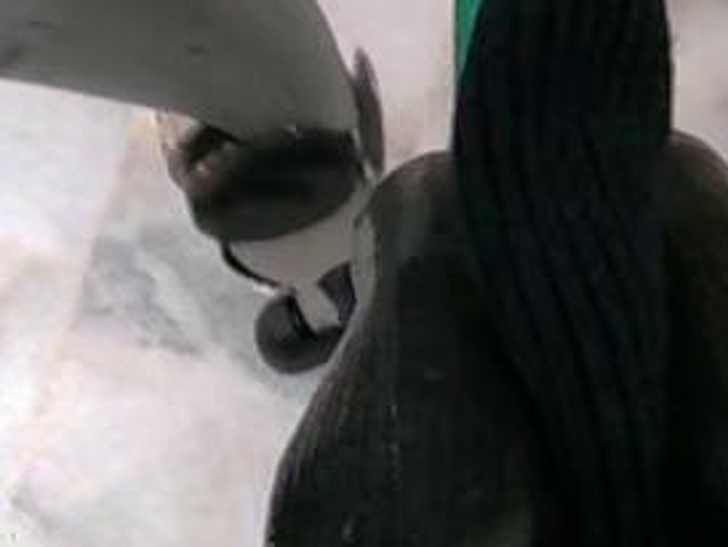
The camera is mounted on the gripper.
Which has the larger depth value, point (236, 489) or point (241, 193)?
(A) point (241, 193)
(B) point (236, 489)

(B) point (236, 489)

Which has the larger depth value, point (14, 36) or point (134, 510)?
(A) point (134, 510)
(B) point (14, 36)

(A) point (134, 510)

Give me the range from the camera to point (153, 446).
(A) 193.0cm
(B) 294.7cm
(C) 82.7cm
(D) 126.3cm

(C) 82.7cm

i need the depth for point (166, 281)
(A) 86.6cm
(B) 41.5cm

(A) 86.6cm

What is the depth value of point (214, 492)?
(A) 117.6cm
(B) 80.7cm

(B) 80.7cm

Distance, point (134, 510) to point (241, 193)?
(A) 29.6cm
(B) 44.9cm

(B) 44.9cm

Find the distance between point (153, 446) and point (14, 36).
(A) 114.9cm
(B) 235.0cm
(C) 56.2cm

(C) 56.2cm

In three-dimensional space, how far apart are point (236, 489) and point (214, 492)? (in centimeters)

1.6cm

